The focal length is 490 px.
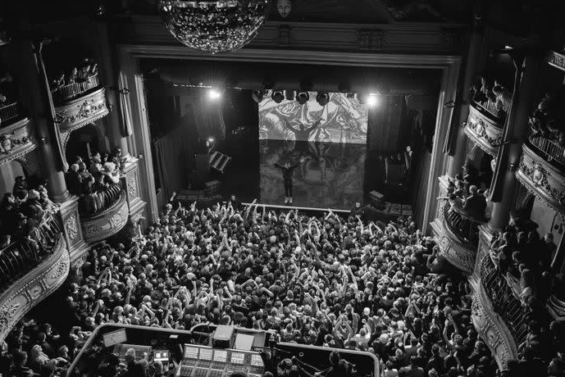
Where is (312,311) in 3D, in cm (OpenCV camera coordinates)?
(61, 244, 974)

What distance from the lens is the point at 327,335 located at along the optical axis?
8.80m

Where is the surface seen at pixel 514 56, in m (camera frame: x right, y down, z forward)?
(4.03, -2.30, 8.31)

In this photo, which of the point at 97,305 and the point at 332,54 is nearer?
the point at 97,305

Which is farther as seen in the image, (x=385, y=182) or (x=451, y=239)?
(x=385, y=182)

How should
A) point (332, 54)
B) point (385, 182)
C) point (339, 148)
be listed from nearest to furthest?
point (332, 54) → point (385, 182) → point (339, 148)

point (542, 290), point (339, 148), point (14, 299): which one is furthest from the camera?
point (339, 148)

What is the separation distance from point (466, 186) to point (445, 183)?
1422mm

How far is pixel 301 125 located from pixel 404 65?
7635 millimetres

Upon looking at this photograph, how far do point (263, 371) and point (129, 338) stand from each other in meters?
2.64

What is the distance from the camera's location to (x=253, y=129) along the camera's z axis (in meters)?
18.3

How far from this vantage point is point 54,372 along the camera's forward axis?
7.45 m

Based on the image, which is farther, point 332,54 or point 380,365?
point 332,54

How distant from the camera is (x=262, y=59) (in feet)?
39.0

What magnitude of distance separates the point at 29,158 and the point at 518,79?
32.5 ft

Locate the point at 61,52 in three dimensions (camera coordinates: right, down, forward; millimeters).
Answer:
(-5252, -3236, 11601)

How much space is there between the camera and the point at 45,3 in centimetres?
1021

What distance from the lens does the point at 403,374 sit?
7915 mm

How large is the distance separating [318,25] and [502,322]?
741 centimetres

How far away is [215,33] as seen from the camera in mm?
5066

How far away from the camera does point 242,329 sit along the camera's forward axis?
8299mm

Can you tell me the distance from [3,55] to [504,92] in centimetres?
984

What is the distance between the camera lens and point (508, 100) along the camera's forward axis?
9.01m
